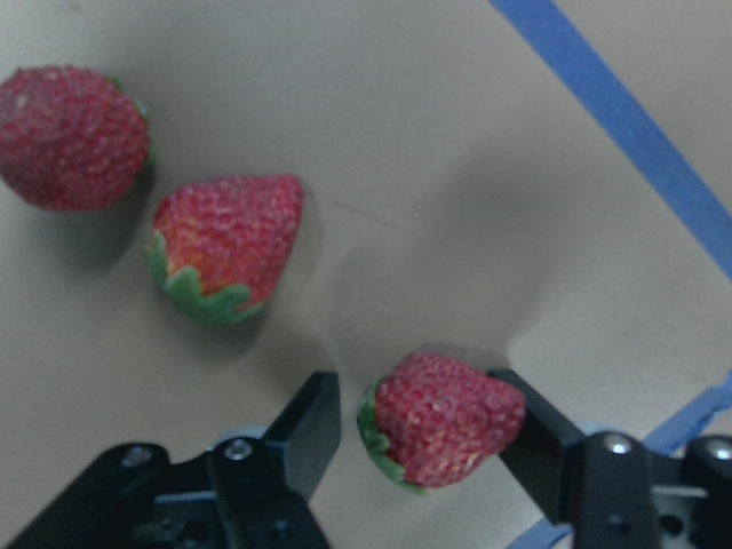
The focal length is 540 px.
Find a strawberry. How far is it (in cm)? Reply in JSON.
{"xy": [436, 416], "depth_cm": 11.7}
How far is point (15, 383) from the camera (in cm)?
14.4
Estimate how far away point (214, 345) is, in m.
0.14
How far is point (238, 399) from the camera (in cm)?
14.6
